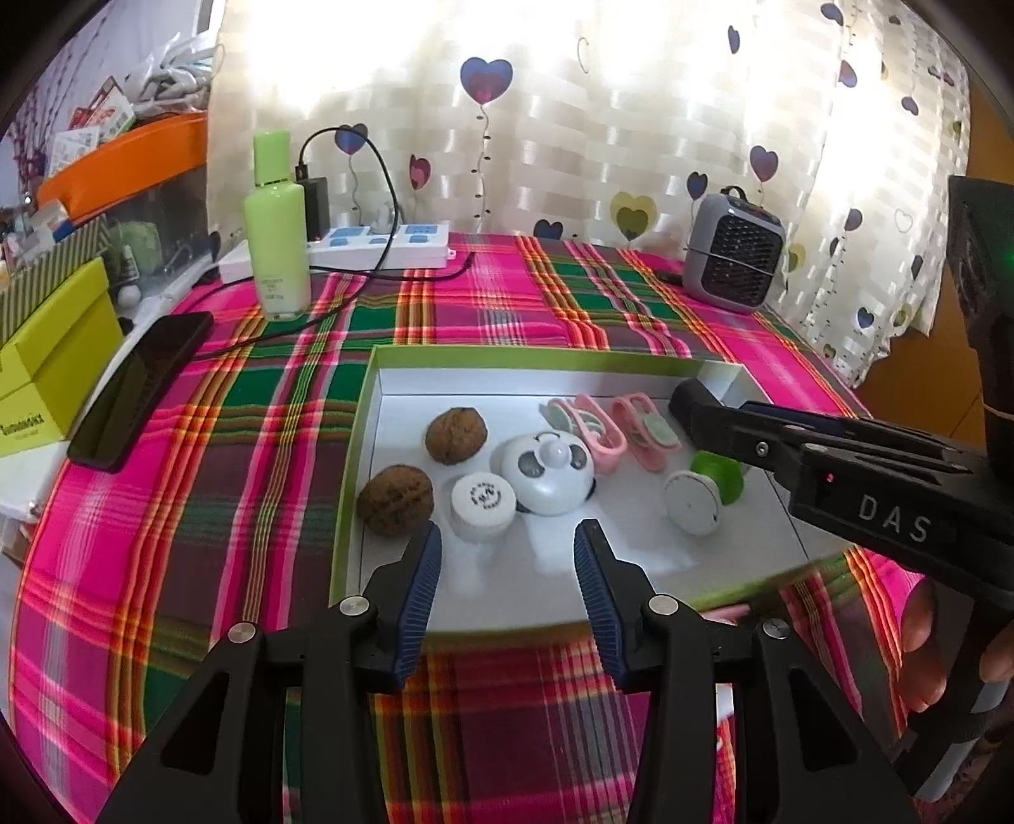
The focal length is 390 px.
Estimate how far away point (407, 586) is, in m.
0.084
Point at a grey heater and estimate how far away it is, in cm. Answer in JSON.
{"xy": [736, 254], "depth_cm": 34.1}
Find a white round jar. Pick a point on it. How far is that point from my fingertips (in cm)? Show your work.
Where the fingertips would meet: at (505, 532), depth: about 13.1 cm
White round jar: at (483, 508), depth: about 15.4 cm
Ahead = object depth - fingertip depth = 15.4 - 13.1 = 2.3 cm
Right of the fingertips: about -0.9 cm
Down from the fingertips: about -0.4 cm
Total distance = sqrt(ahead^2 + right^2 + down^2) = sqrt(2.3^2 + (-0.9)^2 + (-0.4)^2) = 2.5 cm
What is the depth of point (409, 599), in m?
0.081
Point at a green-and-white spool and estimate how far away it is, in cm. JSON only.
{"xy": [704, 495], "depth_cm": 15.9}
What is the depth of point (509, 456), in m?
0.176
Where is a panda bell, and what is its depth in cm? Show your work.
Location: (549, 473)
Edge pixels: (507, 482), (593, 464)
Size in the image = sqrt((593 - 507)^2 + (482 - 464)^2) = 88 px
Actual size: about 4.1 cm
Depth = focal length * actual size / size in the image = 390 * 4.1 / 88 = 18.2 cm
